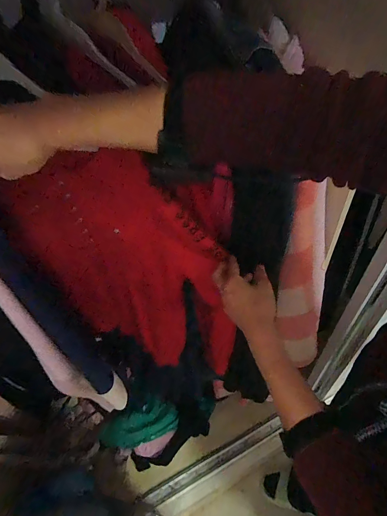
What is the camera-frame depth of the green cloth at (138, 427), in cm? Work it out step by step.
Edge pixels: (100, 441), (177, 410)
True span across the view ≈ 29.5 cm
Apparent span = √((177 − 100)² + (441 − 410)²) = 83 px
Focal length ≈ 300 px
Depth = focal length × true span ÷ apparent span = 300 × 29.5 ÷ 83 = 106.6 cm
